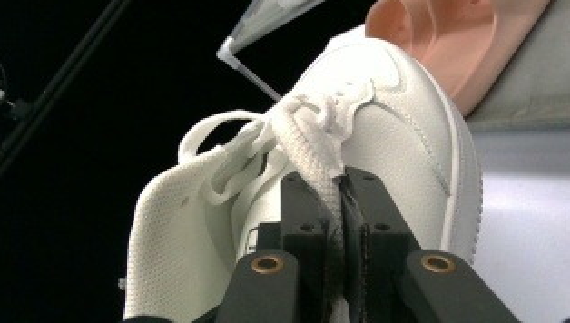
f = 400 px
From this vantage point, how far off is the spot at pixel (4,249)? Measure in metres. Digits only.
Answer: 1.054
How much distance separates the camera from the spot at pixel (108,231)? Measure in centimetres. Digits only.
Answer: 118.5
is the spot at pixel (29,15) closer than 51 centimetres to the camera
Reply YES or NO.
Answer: NO
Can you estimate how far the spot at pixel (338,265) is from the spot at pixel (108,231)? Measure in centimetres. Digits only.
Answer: 123.7
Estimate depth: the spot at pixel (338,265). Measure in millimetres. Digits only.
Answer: 89
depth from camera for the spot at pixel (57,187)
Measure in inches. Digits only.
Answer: 43.8
